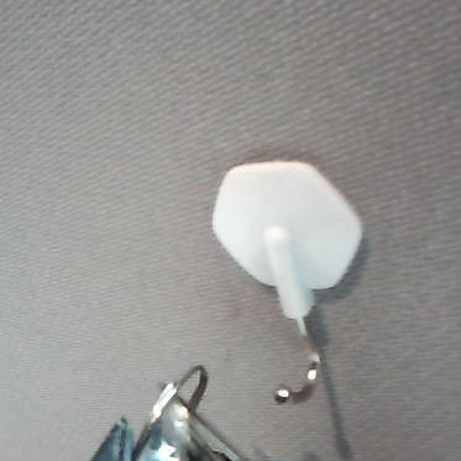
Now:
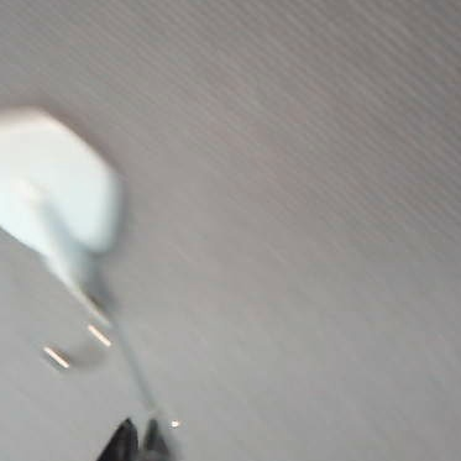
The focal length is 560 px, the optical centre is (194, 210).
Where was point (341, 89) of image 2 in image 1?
out of view
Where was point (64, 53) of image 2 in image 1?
[340, 116]
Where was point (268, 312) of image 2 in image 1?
out of view
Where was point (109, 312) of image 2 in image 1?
[317, 344]
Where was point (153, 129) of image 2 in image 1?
[415, 191]
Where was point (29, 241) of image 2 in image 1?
[257, 274]
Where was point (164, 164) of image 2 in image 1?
[418, 224]
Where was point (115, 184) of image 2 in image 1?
[360, 235]
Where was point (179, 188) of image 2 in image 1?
[428, 247]
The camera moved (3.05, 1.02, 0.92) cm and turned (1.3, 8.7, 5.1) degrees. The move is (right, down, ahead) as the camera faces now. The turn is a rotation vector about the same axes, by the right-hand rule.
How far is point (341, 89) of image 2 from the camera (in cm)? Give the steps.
In image 1: out of view, so can't triangulate
Depth by eye ≈ 8.3 cm
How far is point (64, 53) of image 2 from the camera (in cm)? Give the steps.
In image 1: (340, 116)
Lens distortion: small
Without the rotation = (340, 116) rotated by (-1.3, -8.7, -5.1) degrees = (244, 123)
Parallax in x = 244 - 64 = 180 px
Pixels from centre = 244 - 194 = 50 px
Depth = (focal length · move right - pixels from centre · move ahead) / parallax = (560 · 3.05 - 50 · 0.92) / 180 = (1708 - 46) / 180 = 1662 / 180 = 9.2 cm
